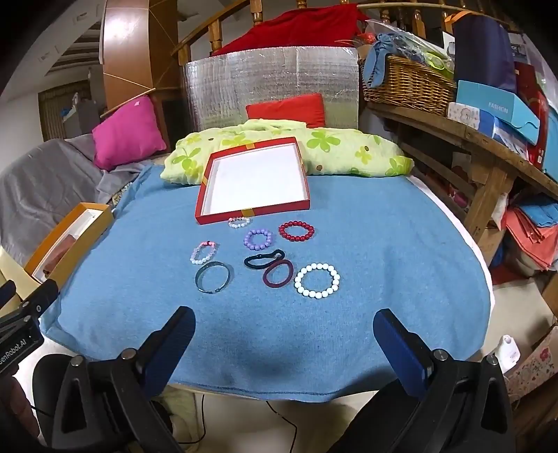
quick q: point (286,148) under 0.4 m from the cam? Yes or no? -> No.
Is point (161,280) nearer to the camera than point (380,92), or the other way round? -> Point (161,280).
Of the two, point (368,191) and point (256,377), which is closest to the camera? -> Point (256,377).
